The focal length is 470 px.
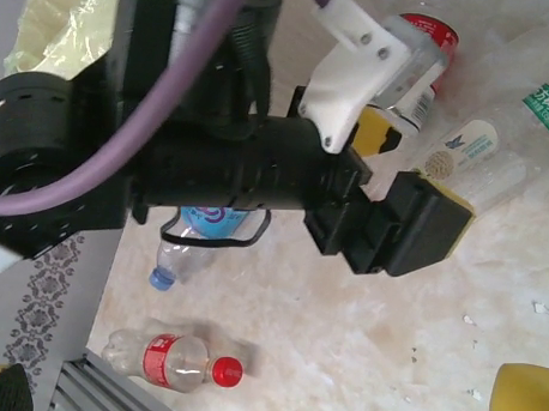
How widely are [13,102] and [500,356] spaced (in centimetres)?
35.2

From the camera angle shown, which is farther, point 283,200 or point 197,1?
point 283,200

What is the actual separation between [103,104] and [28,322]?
68.3cm

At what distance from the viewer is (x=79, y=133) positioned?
21.6 centimetres

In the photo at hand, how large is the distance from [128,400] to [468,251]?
518 mm

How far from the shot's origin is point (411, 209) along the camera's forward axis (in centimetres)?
25.8

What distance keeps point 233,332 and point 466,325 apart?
271 mm

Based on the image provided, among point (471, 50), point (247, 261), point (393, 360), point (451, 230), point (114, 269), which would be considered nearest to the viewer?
point (451, 230)

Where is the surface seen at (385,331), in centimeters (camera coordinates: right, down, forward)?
(9.7, 11.0, 41.5)

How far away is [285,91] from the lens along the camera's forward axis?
0.41 meters

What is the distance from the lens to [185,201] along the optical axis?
0.828 feet

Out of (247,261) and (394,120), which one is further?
(247,261)

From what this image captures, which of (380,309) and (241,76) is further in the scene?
(380,309)

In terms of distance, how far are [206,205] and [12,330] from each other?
0.68m

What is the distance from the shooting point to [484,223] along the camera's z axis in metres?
0.38

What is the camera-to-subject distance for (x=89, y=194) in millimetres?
211

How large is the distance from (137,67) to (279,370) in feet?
1.21

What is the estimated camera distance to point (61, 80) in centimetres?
23.8

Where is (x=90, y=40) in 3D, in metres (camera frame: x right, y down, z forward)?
(-0.125, -0.112, 0.315)

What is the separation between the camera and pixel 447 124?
1.430 ft

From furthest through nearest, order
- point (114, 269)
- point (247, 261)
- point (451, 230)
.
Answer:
point (114, 269)
point (247, 261)
point (451, 230)

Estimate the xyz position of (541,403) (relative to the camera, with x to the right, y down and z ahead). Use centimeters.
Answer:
(4.5, 3.3, 8.0)

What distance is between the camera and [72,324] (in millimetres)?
832
